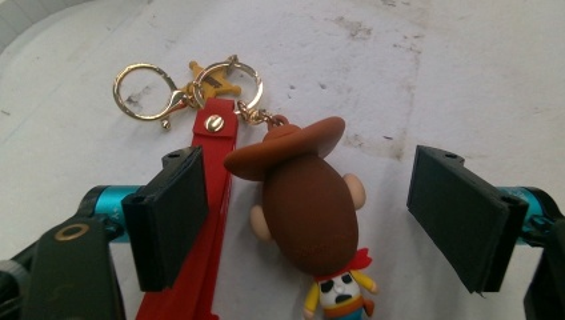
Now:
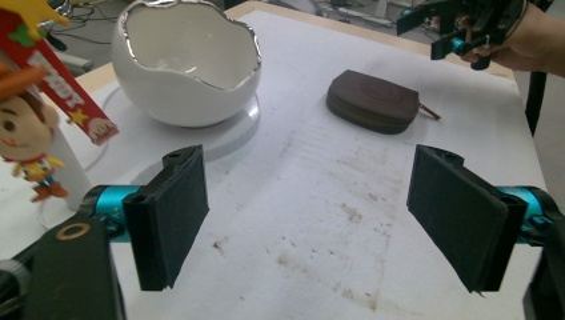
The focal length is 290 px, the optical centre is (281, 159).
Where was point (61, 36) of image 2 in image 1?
out of view
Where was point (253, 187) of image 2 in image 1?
[193, 15]
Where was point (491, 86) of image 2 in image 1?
out of view
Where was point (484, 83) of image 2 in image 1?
out of view
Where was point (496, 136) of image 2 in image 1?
out of view
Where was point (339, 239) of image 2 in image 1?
[334, 66]
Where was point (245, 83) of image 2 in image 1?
out of view
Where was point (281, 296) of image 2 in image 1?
hidden
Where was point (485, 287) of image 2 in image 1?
on the gripper
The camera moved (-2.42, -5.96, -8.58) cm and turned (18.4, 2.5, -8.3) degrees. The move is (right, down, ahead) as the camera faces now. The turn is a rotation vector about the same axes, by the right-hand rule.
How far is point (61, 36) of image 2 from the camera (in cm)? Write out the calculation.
In image 1: out of view, so can't triangulate
Depth by eye ~ 181.7 cm
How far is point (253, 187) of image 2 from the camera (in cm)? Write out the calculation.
In image 1: (193, 15)
Lens distortion: small
Without the rotation = (193, 15) rotated by (-18.4, -2.5, 8.3) degrees = (202, 106)
Disparity in y = 106 - 187 = -81 px
Pixels from centre = 106 - 159 = -53 px
Depth = (focal length * move down - pixels from centre * move ahead) / disparity = (290 * (-5.96) - (-53) * (-8.58)) / (-81) = (-1728.4 - 454.74) / (-81) = -2183.14 / (-81) = 27.0 cm
